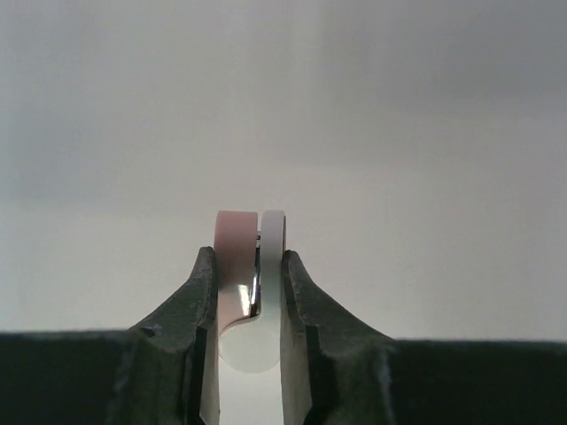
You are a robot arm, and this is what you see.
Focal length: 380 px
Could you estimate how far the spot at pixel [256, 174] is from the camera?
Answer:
Approx. 0.287 metres
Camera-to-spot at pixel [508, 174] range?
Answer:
Approx. 0.244 metres
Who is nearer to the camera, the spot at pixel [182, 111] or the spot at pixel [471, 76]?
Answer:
The spot at pixel [471, 76]
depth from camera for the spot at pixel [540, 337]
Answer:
Approx. 0.249 metres
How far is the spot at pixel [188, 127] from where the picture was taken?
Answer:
Approx. 0.297 metres
